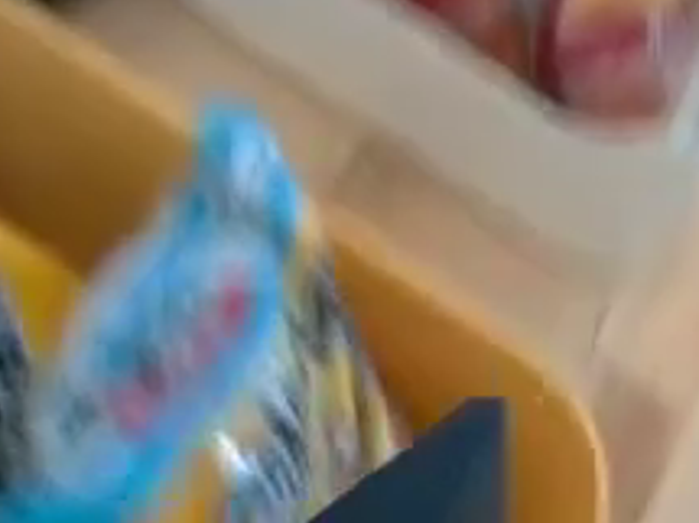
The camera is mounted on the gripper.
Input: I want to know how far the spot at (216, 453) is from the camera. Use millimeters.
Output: about 175 millimeters
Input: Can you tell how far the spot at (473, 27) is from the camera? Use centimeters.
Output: about 29.7 centimeters
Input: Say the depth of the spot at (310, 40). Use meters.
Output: about 0.319 meters
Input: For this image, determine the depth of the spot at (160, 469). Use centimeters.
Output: about 17.3 centimeters
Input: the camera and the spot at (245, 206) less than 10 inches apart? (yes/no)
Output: yes
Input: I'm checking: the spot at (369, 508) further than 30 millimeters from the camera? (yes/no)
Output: yes
